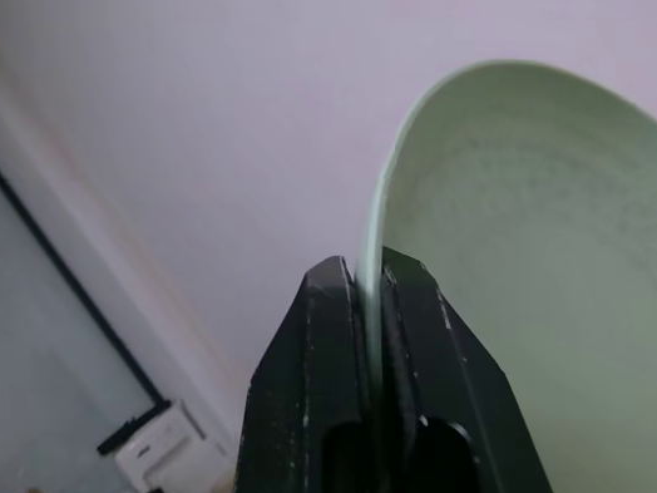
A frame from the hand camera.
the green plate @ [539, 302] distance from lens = 0.153m
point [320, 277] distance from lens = 0.077m
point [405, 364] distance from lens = 0.067m
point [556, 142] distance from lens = 0.165m
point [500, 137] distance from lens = 0.151m
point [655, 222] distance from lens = 0.182m
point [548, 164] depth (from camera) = 0.165m
